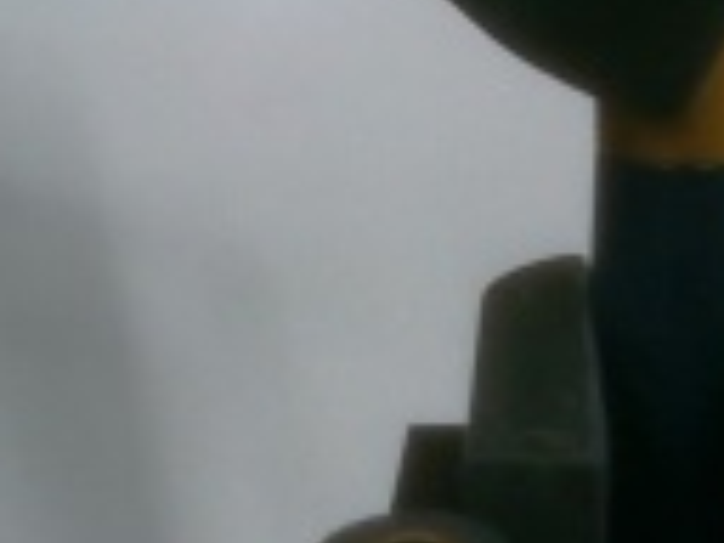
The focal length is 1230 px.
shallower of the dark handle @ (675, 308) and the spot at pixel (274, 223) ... The dark handle @ (675, 308)
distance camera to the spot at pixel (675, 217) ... 0.080 m
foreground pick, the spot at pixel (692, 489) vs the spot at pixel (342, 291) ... The spot at pixel (692, 489)
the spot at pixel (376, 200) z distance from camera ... 0.311 m
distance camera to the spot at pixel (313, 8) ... 0.382 m
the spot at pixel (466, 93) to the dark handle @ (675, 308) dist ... 0.268 m
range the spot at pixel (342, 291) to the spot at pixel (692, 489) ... 0.201 m
